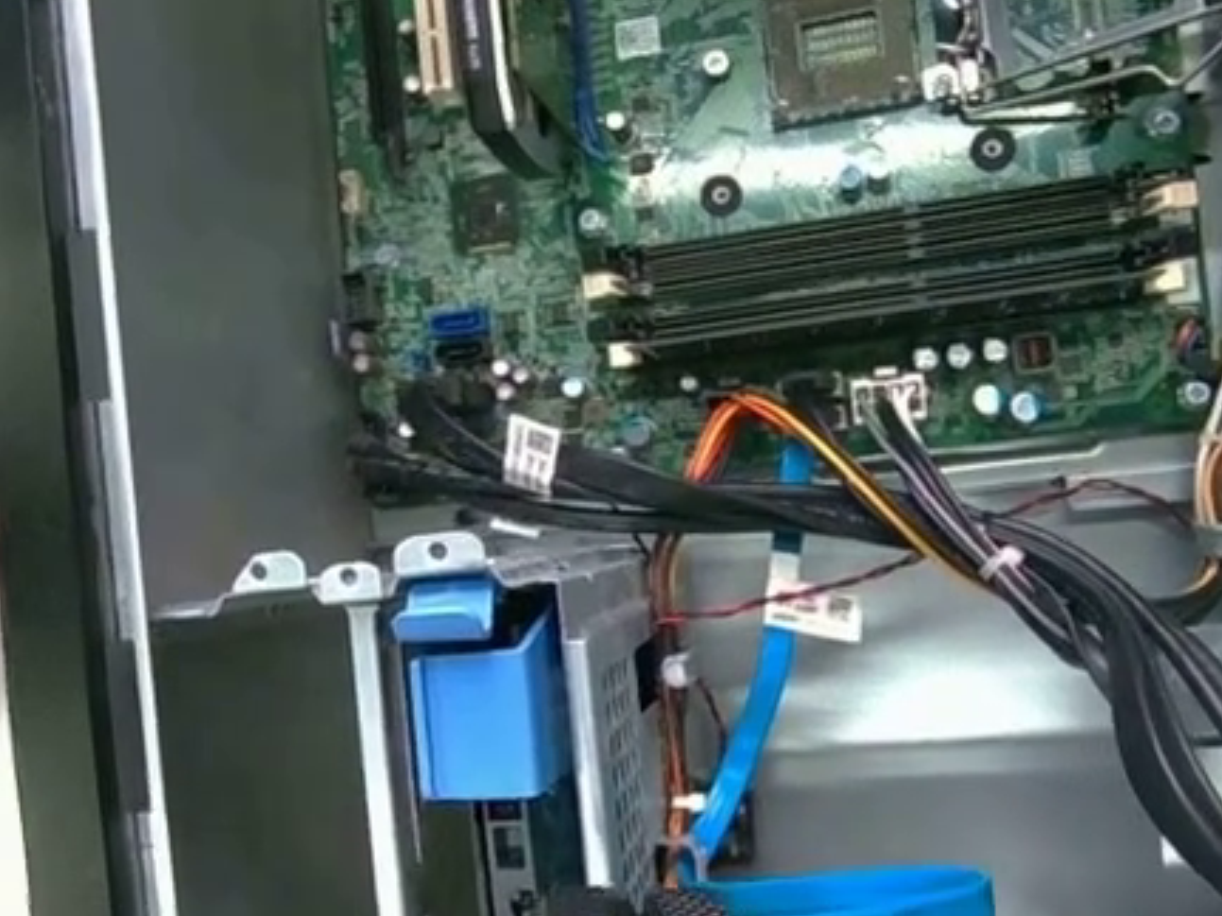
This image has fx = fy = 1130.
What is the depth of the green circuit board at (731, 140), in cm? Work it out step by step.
Physical size ≈ 24.8 cm
Opposite edges: (338, 140), (1200, 140)
Size in the image = 1200 - 338 = 862 px
Depth = focal length · physical size / size in the image = 1130 · 24.8 / 862 = 32.5 cm
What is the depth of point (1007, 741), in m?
0.324
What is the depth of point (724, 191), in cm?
32.6
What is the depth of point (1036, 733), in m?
0.322
